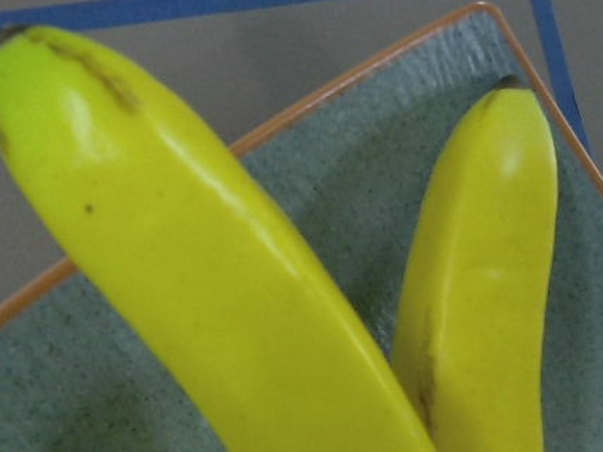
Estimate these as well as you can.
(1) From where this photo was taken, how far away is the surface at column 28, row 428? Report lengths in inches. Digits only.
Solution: 6.6
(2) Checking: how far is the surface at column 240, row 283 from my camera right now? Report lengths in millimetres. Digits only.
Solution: 116
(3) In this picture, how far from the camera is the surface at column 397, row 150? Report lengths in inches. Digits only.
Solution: 8.1
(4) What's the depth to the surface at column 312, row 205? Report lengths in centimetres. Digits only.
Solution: 20.1
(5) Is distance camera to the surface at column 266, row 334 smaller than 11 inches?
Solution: Yes.
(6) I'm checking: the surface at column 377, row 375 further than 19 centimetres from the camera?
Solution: No.
